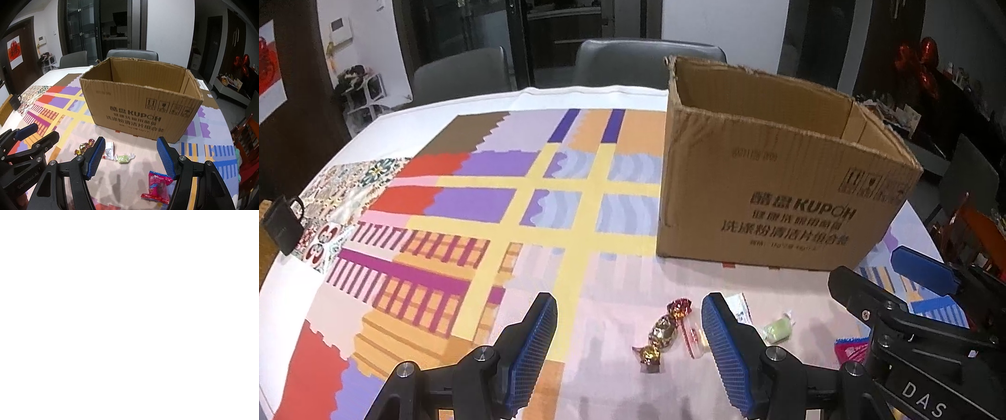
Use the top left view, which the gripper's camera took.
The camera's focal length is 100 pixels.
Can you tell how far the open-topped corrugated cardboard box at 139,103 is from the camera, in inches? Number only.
6.6
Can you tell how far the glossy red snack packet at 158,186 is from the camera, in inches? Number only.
5.5
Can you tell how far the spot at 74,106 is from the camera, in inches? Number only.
13.3
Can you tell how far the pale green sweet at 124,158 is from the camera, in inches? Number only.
8.0
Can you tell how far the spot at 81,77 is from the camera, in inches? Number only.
6.9
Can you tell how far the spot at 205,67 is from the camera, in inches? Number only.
86.6
